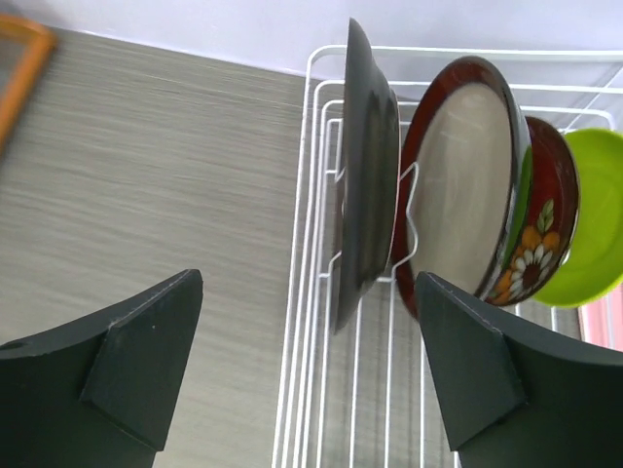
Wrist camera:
Prompt: Along the viewing direction, how far away is the surface at (x=37, y=290)?
A: 17.3 cm
B: 26.6 cm
C: 40.9 cm
Response: C: 40.9 cm

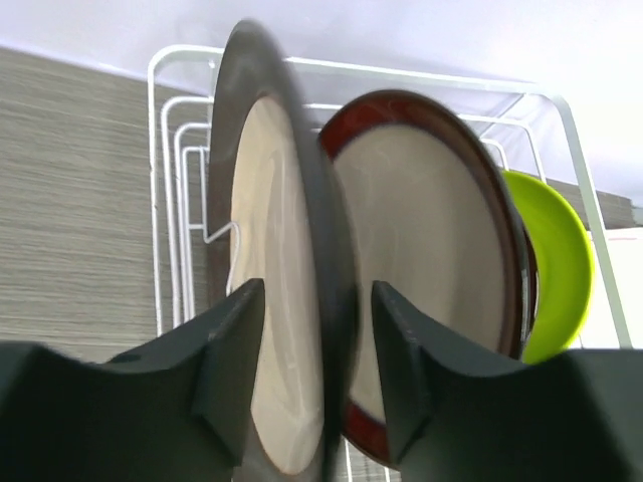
Prompt: Along the viewing direction, how far away is the surface at (x=454, y=79)?
A: 104.1 cm
B: 68.5 cm
C: 45.1 cm
D: 29.7 cm
Response: D: 29.7 cm

